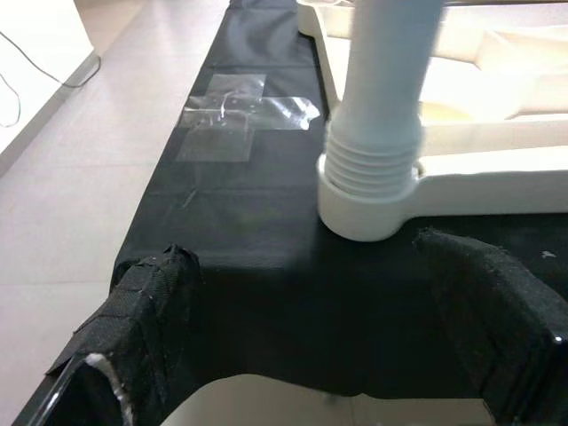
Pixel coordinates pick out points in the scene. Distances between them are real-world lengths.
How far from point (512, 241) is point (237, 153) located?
7.17 inches

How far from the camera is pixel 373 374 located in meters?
0.217

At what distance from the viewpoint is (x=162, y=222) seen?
215 mm

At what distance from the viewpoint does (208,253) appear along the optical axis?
197 millimetres

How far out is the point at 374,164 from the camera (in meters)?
0.178

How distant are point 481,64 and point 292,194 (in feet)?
0.876

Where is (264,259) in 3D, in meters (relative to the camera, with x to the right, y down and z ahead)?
(-0.013, 0.024, 0.194)

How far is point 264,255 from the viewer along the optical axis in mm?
196

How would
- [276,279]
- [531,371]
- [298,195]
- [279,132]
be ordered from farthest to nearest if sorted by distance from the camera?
1. [279,132]
2. [298,195]
3. [276,279]
4. [531,371]

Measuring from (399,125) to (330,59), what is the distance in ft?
0.557

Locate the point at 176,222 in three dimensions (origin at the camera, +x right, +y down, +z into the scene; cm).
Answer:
(-6.7, 0.4, 21.5)

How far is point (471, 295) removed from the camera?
79mm

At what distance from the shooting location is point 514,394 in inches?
2.58

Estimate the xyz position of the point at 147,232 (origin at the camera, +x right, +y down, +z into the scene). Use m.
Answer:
(-0.082, 0.010, 0.210)

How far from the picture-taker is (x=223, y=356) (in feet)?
0.714

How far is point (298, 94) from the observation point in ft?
1.063

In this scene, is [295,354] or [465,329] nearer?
[465,329]

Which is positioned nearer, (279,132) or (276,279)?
(276,279)

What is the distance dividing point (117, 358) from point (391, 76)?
0.463 ft

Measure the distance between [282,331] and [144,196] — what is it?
0.122 metres

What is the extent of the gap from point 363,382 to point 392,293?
0.241 feet

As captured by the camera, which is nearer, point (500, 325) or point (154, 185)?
point (500, 325)

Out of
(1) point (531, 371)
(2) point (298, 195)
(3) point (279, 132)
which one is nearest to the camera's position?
(1) point (531, 371)
